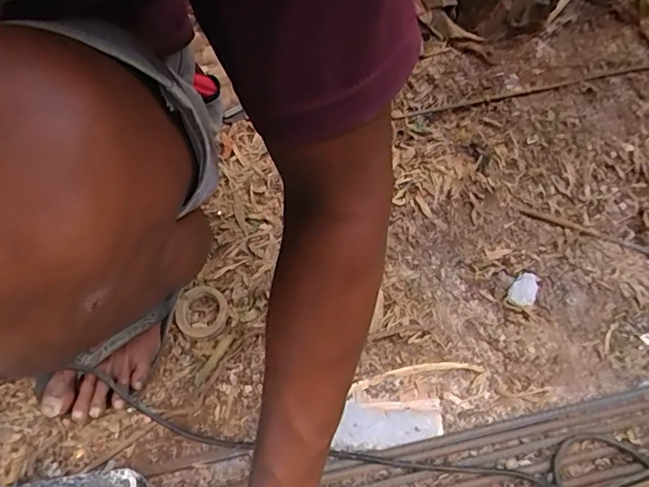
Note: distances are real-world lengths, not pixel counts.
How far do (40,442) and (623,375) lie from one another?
2.169ft

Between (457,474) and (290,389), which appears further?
(457,474)

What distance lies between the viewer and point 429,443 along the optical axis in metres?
0.525

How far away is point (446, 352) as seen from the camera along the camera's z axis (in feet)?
1.920

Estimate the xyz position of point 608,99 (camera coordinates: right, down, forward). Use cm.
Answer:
(43.6, -22.1, 77.4)

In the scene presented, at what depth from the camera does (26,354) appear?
0.569ft

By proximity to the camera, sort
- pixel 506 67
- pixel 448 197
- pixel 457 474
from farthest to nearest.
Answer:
pixel 506 67 > pixel 448 197 > pixel 457 474

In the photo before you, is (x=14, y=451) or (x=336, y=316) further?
(x=14, y=451)

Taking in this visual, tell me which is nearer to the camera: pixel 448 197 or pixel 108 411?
pixel 108 411

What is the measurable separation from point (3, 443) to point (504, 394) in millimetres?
563

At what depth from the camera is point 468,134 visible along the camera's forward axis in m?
0.727

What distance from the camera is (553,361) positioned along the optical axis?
0.586m

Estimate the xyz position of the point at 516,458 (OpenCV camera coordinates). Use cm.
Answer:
(20.2, 22.8, 52.7)

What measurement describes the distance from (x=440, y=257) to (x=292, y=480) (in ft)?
1.265

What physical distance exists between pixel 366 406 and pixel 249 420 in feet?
0.439

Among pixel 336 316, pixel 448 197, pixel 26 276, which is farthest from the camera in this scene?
pixel 448 197

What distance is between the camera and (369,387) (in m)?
0.564

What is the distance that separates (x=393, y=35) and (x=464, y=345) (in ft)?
1.449

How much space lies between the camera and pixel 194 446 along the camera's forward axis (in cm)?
52.8

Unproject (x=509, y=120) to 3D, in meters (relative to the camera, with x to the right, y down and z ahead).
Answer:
(0.276, -0.184, 0.744)

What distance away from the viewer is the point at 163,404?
0.549 metres

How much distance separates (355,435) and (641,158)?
1.988 ft

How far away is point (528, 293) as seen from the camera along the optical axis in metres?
0.625
